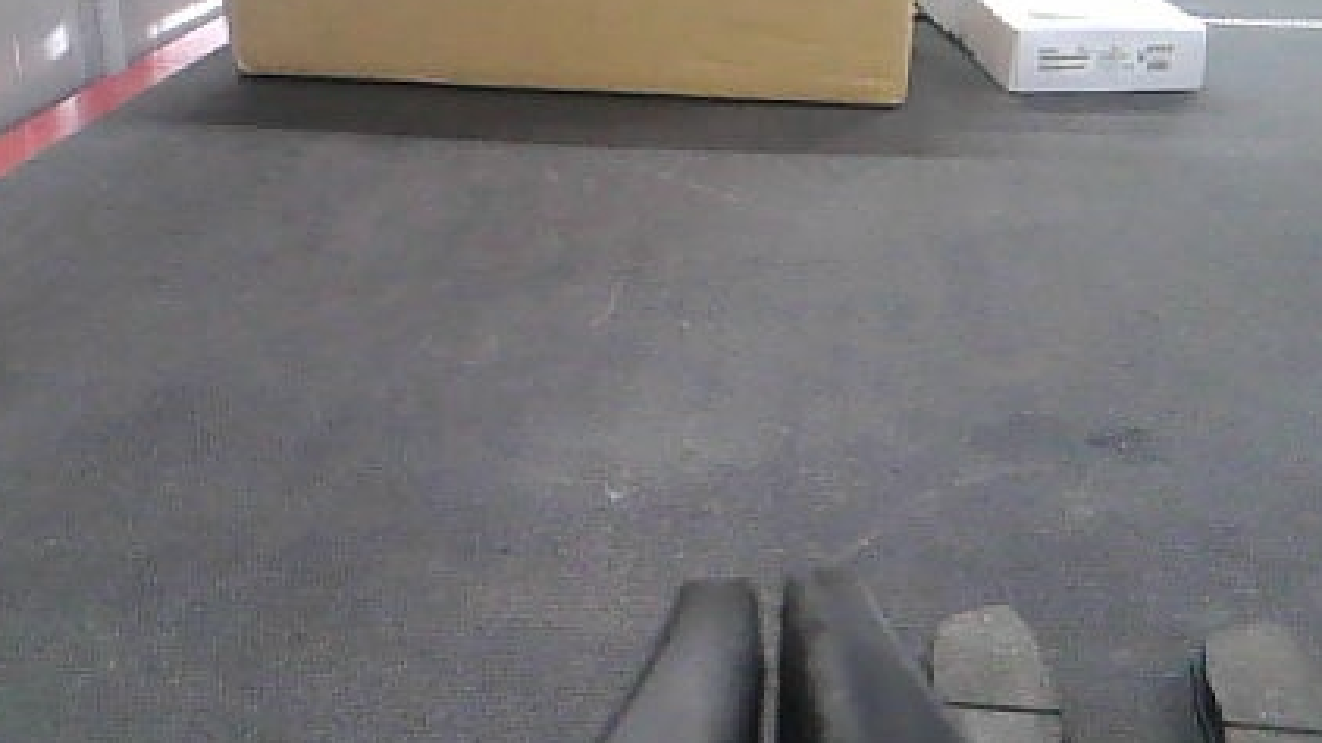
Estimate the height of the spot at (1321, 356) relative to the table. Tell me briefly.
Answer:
Relative to the table, the height of the spot at (1321, 356) is 0 cm.
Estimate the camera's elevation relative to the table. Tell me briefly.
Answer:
The lens's height over the table is 25 cm.
